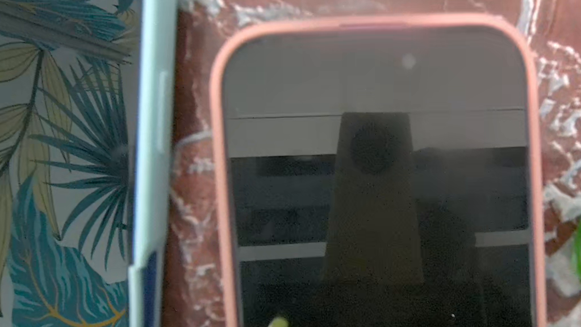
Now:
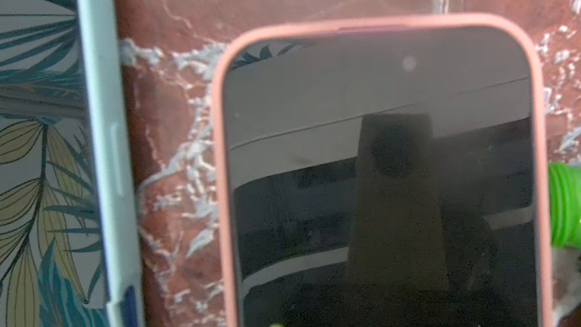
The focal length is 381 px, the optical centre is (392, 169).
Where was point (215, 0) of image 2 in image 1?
out of view
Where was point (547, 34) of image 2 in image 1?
out of view
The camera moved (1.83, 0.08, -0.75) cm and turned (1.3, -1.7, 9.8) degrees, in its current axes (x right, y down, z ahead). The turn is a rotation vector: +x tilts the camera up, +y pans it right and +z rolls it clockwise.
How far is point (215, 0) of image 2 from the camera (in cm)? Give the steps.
In image 1: out of view, so can't triangulate
Estimated depth ≈ 10.5 cm
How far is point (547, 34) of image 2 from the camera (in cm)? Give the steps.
In image 1: out of view, so can't triangulate
Estimated depth ≈ 10.8 cm
